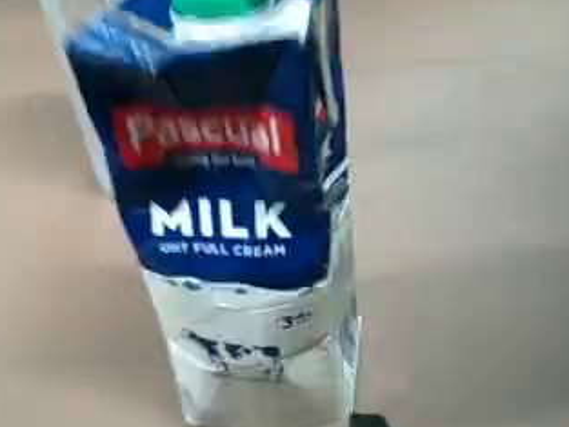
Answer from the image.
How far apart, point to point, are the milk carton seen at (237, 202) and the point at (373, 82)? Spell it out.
thirty-one centimetres
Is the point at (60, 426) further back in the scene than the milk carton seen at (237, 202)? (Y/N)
Y
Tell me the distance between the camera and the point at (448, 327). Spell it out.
thirty-five centimetres
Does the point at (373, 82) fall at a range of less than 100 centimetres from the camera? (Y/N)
Y
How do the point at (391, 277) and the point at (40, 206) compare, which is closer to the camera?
the point at (391, 277)
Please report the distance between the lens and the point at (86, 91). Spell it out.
twenty centimetres
